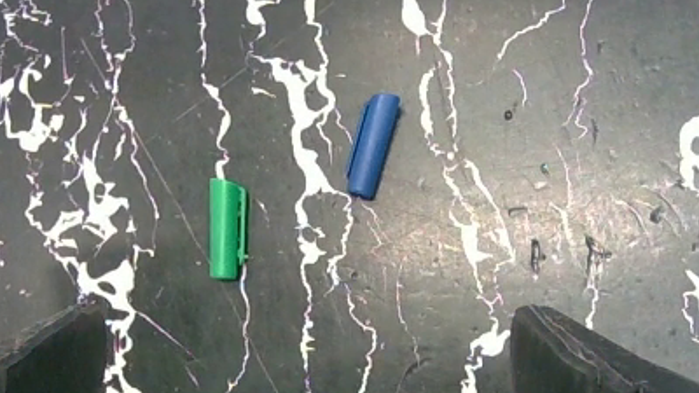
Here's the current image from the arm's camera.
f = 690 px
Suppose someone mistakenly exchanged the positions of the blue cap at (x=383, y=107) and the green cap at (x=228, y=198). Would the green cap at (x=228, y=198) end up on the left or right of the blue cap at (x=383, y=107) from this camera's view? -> right
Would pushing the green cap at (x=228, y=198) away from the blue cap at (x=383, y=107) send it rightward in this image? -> no
